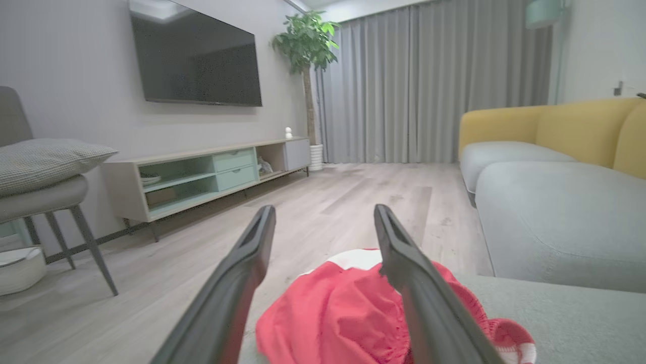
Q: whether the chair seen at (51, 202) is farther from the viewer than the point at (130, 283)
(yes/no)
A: No
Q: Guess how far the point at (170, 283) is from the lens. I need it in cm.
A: 110.2cm
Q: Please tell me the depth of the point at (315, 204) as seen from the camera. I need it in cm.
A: 202.0cm
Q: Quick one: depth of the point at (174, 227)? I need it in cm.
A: 176.1cm
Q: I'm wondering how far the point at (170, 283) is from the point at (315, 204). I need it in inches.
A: 45.5in
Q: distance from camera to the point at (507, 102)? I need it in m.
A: 2.948m
